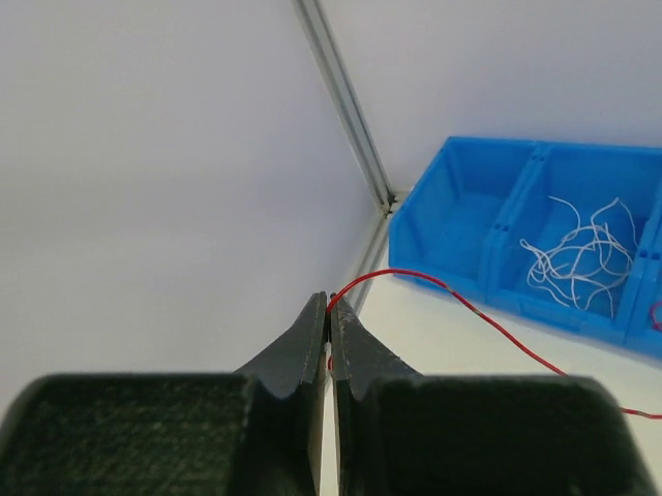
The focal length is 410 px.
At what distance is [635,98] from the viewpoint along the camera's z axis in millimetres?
524

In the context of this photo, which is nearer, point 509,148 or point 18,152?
point 18,152

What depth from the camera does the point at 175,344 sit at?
440 mm

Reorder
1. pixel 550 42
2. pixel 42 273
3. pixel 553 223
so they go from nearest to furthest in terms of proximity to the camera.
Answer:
pixel 42 273
pixel 550 42
pixel 553 223

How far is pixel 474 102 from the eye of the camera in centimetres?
61.7

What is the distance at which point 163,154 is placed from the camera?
1.352 feet

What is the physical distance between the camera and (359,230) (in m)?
0.769

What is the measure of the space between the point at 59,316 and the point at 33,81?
0.190 m

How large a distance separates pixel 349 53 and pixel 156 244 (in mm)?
423

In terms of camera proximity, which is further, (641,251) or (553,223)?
(553,223)

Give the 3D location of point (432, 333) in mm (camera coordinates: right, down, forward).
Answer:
(140, 111, 572)

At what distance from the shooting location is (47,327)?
33.3cm

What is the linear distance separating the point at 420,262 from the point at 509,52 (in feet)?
1.061

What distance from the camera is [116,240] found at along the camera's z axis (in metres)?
0.377

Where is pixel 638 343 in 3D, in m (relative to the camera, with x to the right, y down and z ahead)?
(0.323, 0.094, 0.424)

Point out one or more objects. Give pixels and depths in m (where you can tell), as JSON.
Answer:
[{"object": "bin", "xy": [455, 207], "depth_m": 0.718}, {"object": "red wire", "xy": [486, 319]}]

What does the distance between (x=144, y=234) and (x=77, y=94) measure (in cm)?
13.4

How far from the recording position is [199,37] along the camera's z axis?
1.432 feet
